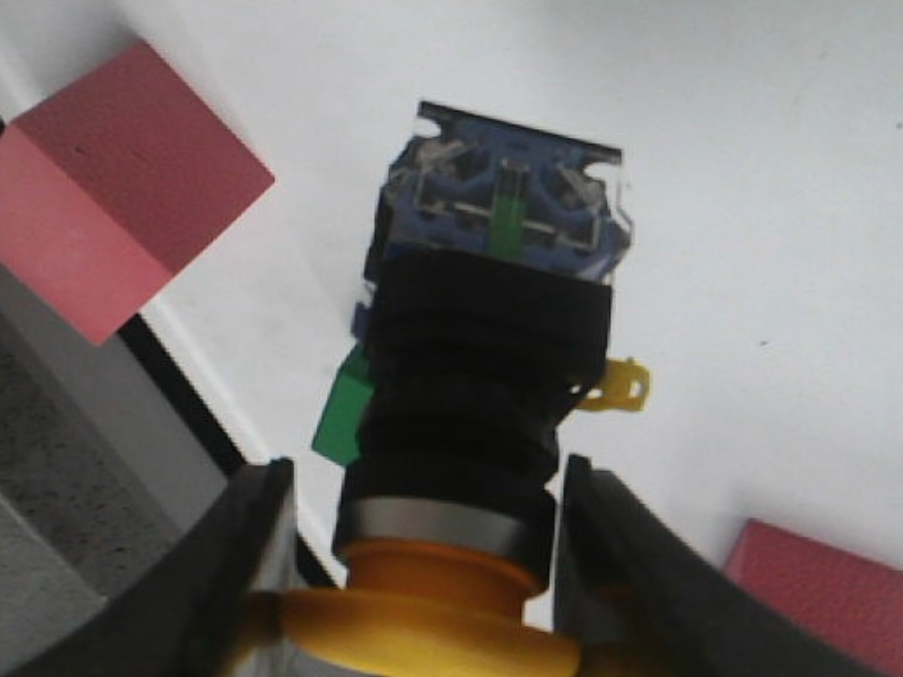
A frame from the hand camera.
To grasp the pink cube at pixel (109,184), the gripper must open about 3 inches.
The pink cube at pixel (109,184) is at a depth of 10 inches.
